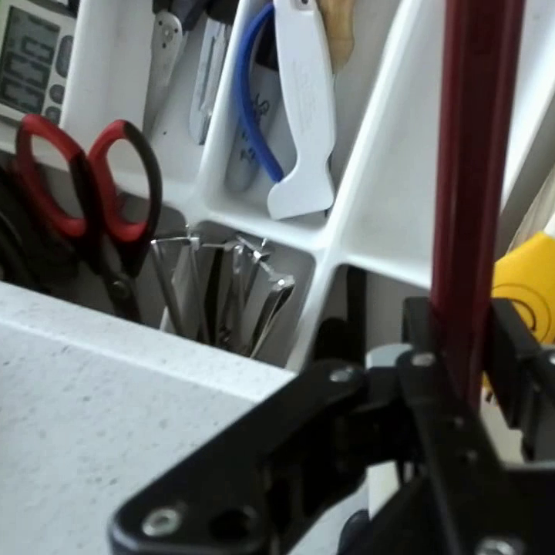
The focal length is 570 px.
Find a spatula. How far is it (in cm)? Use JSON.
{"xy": [479, 154], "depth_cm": 13.6}
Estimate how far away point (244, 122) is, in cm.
36.2
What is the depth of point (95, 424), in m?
0.300
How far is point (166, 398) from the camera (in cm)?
29.3
